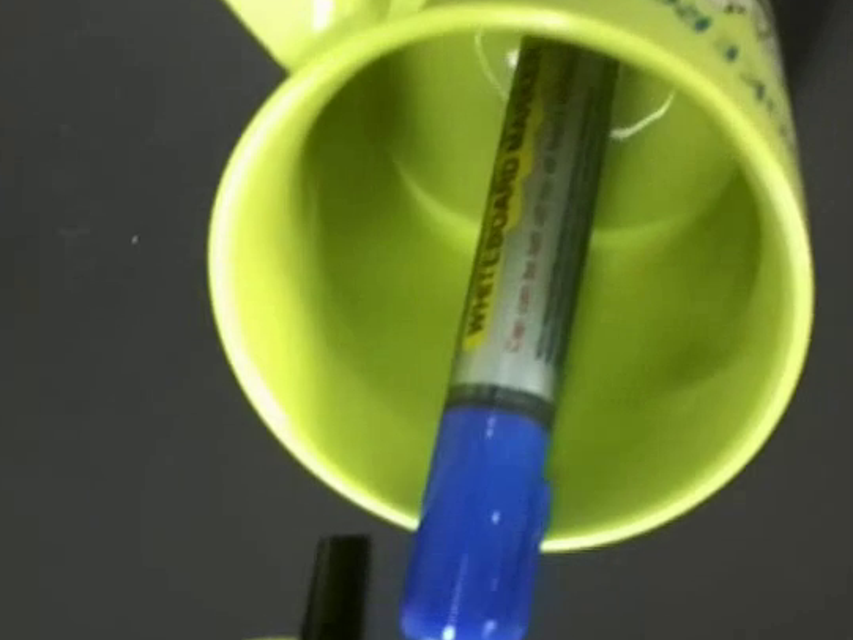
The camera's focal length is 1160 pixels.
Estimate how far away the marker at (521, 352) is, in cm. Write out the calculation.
True span ≈ 1.7 cm
Opposite edges: (459, 341), (563, 360)
Span in the image = sqrt((563 - 459)^2 + (360 - 341)^2) = 106 px
Depth = focal length * true span / span in the image = 1160 * 1.7 / 106 = 18.6 cm
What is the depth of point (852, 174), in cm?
24.3
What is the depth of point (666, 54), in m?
0.146
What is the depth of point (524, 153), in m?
0.197
